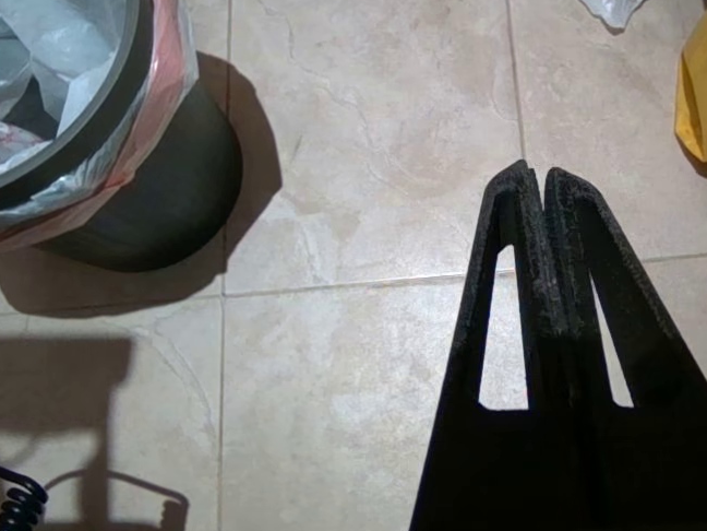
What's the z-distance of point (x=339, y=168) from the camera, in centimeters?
Somewhere near 72.3 cm.

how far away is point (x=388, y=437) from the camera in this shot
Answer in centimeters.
It's 65.2 cm away.

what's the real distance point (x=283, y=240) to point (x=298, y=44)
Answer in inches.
About 8.5 in.

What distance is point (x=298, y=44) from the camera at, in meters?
Looks like 0.760 m.

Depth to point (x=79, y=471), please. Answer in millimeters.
It's 703 mm away.

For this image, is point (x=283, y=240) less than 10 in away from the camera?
No

